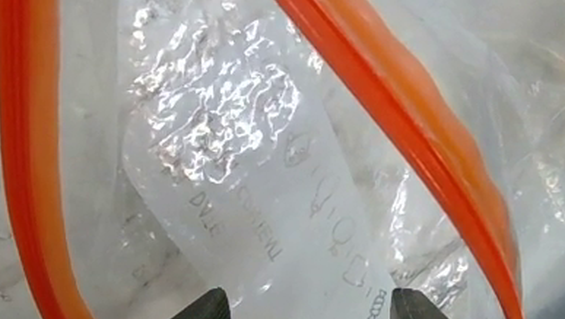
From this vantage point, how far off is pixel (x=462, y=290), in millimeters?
Approximately 244 mm
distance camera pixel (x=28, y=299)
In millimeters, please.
Approximately 152 mm
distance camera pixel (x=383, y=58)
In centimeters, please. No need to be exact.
Approximately 19 cm
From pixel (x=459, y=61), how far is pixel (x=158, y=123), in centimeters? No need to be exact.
Approximately 10 cm
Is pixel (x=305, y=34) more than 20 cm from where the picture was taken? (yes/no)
No
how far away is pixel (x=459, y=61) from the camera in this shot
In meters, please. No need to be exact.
Approximately 0.21 m
